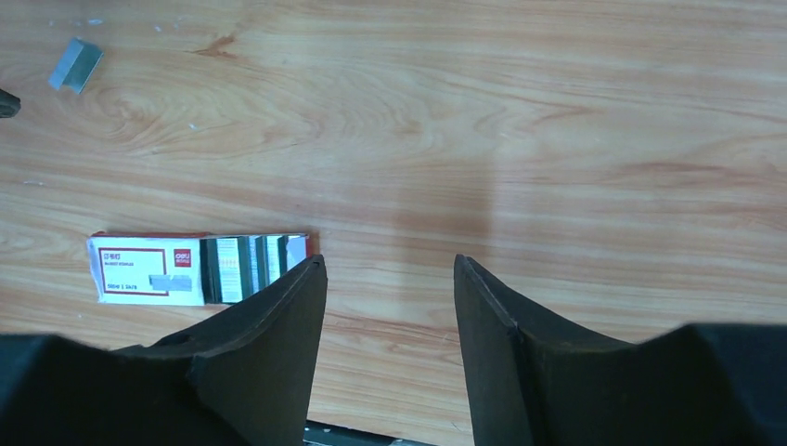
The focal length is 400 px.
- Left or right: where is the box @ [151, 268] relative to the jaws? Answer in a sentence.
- Pretty sure it's left.
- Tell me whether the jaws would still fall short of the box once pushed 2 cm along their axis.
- Yes
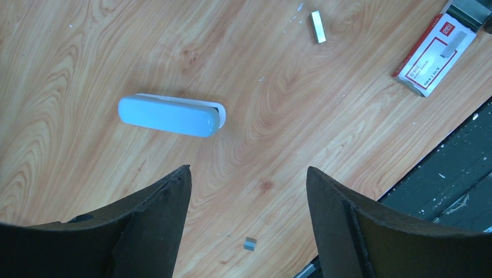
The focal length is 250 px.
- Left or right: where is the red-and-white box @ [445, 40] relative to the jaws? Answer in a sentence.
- Pretty sure it's right.
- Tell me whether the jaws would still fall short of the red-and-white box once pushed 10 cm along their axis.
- Yes
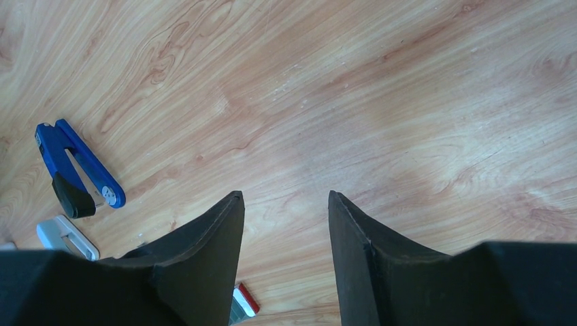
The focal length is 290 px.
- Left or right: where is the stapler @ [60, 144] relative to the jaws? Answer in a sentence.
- Pretty sure it's left.
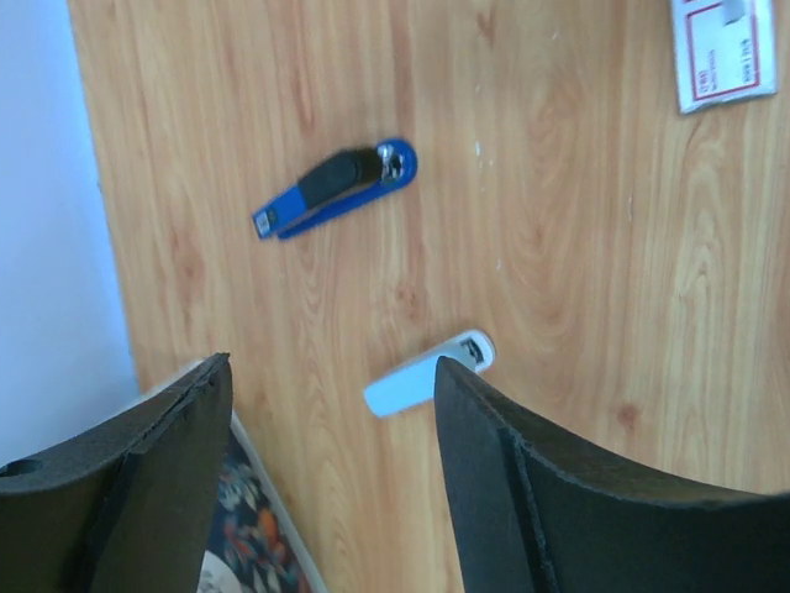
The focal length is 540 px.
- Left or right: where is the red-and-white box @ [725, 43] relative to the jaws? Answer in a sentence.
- Pretty sure it's right.
